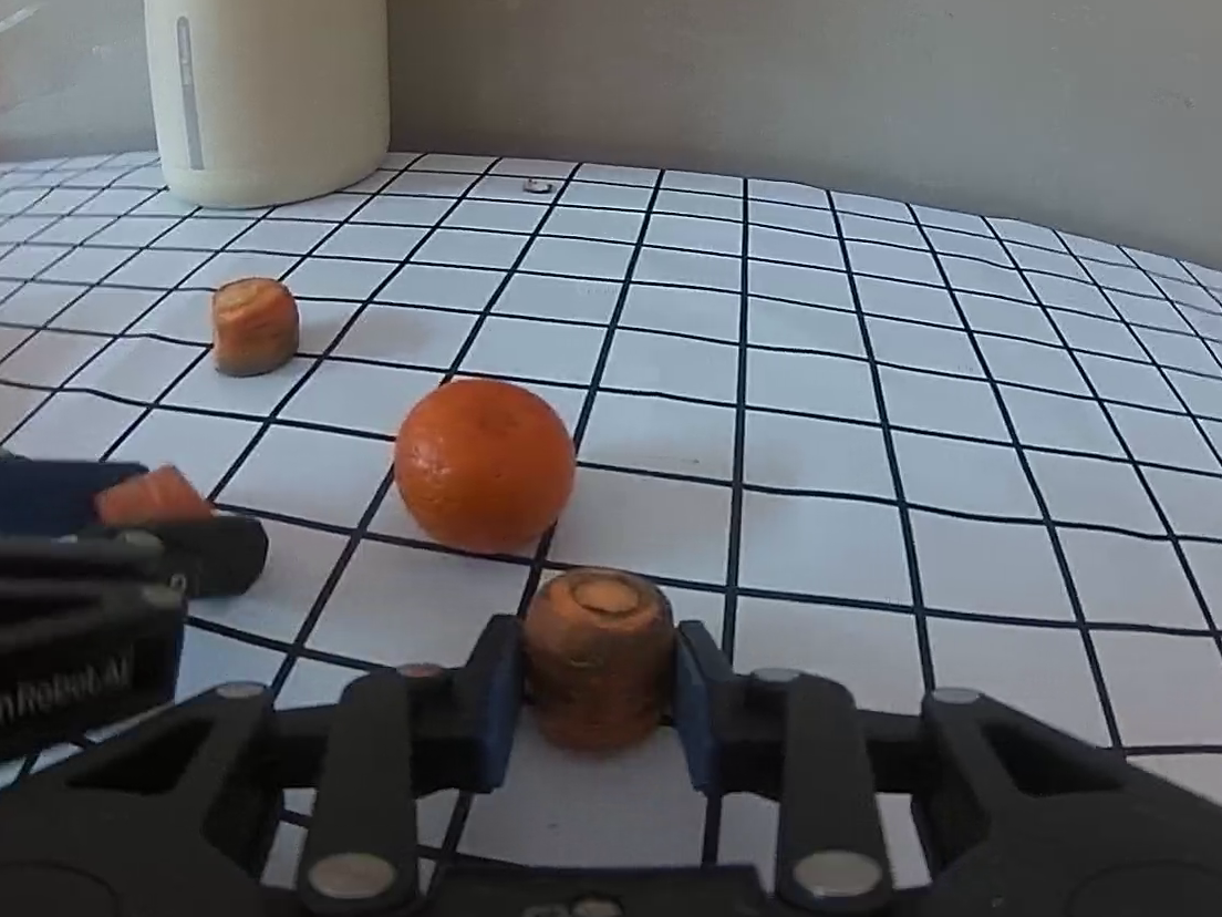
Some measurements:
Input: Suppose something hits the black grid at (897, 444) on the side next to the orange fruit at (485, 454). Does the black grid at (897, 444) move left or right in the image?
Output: right
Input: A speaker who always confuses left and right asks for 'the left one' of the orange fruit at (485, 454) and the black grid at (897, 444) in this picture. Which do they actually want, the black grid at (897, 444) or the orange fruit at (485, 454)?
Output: the black grid
